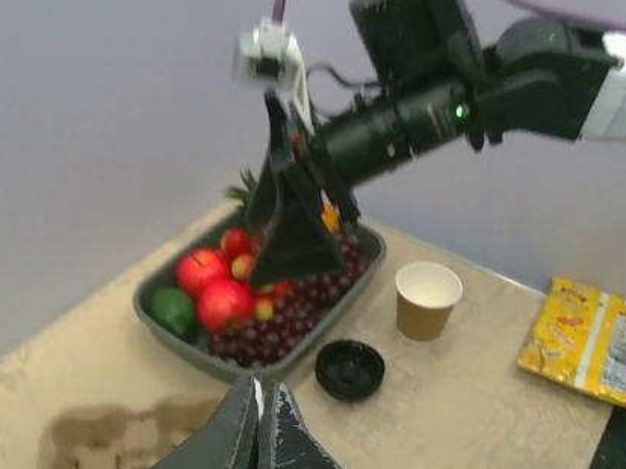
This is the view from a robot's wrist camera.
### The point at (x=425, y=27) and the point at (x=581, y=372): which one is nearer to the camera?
The point at (x=425, y=27).

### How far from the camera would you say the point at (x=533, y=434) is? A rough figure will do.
717 mm.

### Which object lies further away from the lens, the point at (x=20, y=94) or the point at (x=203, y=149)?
The point at (x=203, y=149).

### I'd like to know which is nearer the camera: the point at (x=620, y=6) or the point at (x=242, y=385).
The point at (x=242, y=385).

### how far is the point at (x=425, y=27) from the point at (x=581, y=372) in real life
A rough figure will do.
557 mm.

